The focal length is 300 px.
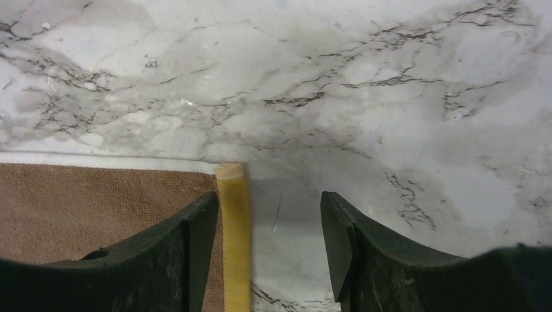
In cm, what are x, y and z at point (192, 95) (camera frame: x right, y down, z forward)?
(-4.3, -3.1, 15.6)

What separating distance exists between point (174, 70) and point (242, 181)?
68 millimetres

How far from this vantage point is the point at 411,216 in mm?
158

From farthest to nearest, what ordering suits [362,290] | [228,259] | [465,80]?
[228,259] > [465,80] > [362,290]

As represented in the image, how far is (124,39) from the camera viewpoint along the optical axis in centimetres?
15.3

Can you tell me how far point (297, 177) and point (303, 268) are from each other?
2.16 inches

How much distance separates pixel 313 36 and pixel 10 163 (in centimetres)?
18.5

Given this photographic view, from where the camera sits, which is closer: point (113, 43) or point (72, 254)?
point (113, 43)

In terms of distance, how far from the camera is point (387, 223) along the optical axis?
16.0 centimetres

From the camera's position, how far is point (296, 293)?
6.85 inches

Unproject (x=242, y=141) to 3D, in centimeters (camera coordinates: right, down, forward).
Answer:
(-1.8, -0.8, 15.8)

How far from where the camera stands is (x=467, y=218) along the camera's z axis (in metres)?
0.156

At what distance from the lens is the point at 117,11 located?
15.1cm

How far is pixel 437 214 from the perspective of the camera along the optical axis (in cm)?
15.7

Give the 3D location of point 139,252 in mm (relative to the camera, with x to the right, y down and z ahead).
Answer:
(-35, 25, 75)

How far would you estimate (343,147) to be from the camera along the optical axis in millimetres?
154

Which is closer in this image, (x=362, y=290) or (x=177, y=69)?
(x=362, y=290)

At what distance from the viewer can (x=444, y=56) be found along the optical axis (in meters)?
0.141

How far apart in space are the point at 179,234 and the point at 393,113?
0.377 ft

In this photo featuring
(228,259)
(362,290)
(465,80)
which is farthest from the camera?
(228,259)

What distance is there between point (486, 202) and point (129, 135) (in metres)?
0.196

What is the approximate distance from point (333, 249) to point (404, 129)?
74 mm

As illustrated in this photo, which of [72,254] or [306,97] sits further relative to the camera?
[72,254]
